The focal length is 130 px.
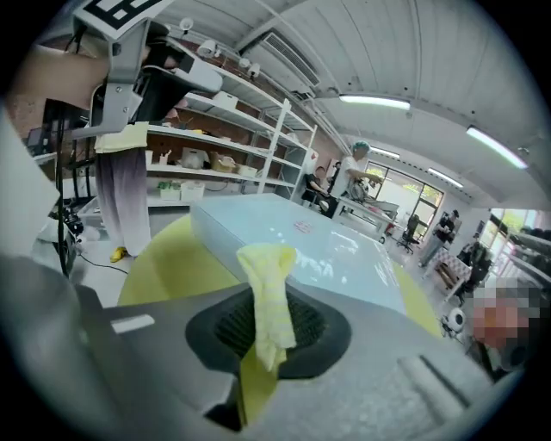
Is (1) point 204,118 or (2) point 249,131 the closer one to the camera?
(1) point 204,118

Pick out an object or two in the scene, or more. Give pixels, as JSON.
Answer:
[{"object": "yellow cloth", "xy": [268, 289]}]

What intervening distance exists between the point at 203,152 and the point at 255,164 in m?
1.29

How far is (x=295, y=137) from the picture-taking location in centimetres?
212.8

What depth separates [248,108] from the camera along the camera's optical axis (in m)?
1.90

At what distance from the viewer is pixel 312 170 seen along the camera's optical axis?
2.98 m

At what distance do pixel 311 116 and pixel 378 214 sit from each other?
317.1 centimetres

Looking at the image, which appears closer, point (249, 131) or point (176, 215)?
point (176, 215)

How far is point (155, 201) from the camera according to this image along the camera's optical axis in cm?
122.1

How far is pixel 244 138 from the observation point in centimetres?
216.0

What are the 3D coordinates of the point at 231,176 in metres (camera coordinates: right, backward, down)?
(-0.567, -1.721, -0.564)

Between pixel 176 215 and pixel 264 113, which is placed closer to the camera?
pixel 176 215

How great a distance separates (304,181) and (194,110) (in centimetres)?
256.8

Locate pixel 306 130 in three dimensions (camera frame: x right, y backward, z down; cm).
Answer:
(75.5, -245.8, -186.1)

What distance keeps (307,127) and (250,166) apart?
4.576 feet

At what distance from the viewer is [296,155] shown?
9.043 ft

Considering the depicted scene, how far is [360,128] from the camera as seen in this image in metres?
2.97

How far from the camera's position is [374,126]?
2468 millimetres
